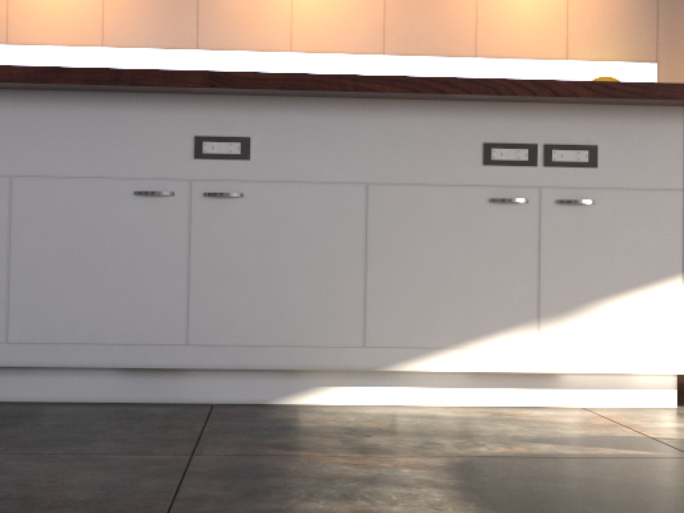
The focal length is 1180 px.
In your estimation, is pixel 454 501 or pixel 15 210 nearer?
pixel 454 501

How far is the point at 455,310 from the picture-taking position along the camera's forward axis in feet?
11.4

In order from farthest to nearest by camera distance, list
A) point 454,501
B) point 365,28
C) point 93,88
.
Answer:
1. point 365,28
2. point 93,88
3. point 454,501

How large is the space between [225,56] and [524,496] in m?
4.60

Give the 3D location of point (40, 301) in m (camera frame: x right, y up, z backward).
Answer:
(-0.87, -0.13, -3.41)

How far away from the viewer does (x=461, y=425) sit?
3.07 metres

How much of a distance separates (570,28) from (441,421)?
11.9ft

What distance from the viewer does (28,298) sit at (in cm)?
341

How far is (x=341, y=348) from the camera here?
3462 millimetres

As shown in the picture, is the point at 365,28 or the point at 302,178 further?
the point at 365,28

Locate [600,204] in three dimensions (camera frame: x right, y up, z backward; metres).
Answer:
(0.77, 0.16, -3.51)

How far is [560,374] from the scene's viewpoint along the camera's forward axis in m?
3.56

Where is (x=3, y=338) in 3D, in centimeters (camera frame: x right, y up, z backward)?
(-98, -24, -340)

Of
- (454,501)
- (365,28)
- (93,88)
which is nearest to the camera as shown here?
(454,501)

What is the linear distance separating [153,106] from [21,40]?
2906 millimetres

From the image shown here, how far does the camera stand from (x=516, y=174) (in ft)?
11.5

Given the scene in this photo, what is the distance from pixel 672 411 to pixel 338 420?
3.43 ft

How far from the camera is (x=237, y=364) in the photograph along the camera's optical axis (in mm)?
3443

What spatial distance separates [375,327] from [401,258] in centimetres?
22

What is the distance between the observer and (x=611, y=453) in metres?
2.63

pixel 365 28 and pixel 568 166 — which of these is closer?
pixel 568 166

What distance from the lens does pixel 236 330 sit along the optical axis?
136 inches

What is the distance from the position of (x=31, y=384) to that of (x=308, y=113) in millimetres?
1137
